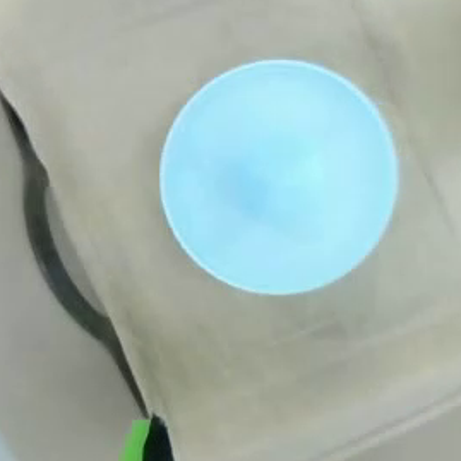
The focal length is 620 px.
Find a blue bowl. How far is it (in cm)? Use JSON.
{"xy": [278, 177], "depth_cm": 31.8}
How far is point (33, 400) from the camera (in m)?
0.340
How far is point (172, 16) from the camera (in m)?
0.327
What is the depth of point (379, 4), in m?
0.340
